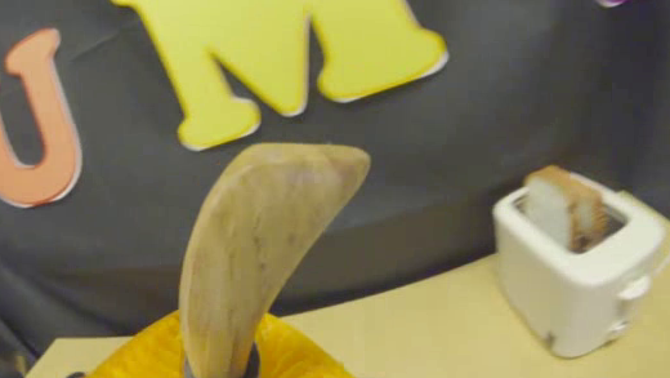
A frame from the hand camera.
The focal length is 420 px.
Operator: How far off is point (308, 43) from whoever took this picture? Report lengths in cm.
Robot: 47.7 cm
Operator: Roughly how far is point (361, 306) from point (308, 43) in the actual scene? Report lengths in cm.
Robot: 45.9 cm
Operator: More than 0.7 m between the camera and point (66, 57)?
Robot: no
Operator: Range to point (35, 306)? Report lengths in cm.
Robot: 78.4 cm
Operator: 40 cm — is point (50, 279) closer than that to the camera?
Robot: no
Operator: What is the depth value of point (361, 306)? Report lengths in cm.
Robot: 67.2 cm
